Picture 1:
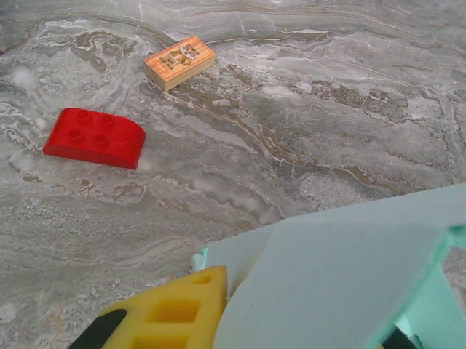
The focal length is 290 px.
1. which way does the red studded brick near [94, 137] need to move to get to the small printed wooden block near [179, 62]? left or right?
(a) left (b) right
b
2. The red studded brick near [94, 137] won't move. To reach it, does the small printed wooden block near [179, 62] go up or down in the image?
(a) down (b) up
a
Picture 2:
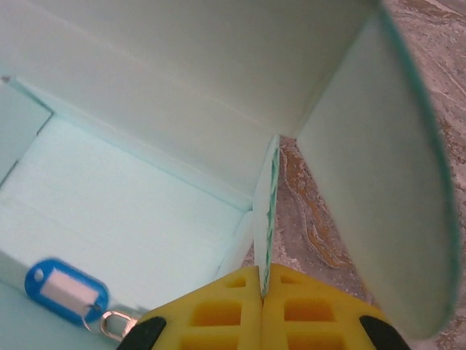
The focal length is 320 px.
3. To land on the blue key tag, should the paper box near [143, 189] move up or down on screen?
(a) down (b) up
a
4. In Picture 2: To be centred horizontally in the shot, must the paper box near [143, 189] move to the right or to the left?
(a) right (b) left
a
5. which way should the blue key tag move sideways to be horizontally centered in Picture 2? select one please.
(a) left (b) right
b
